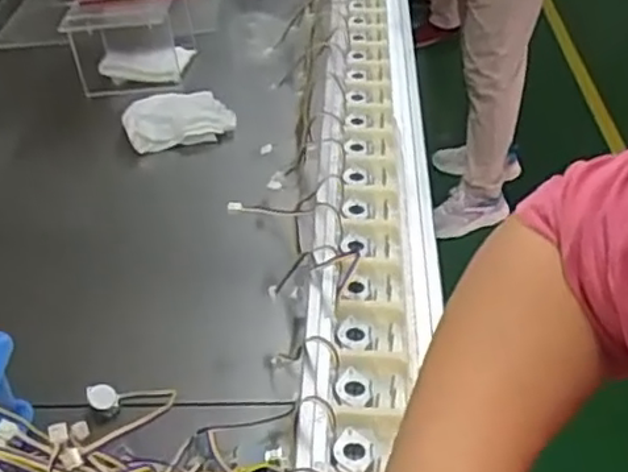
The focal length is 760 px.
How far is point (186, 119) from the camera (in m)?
1.033
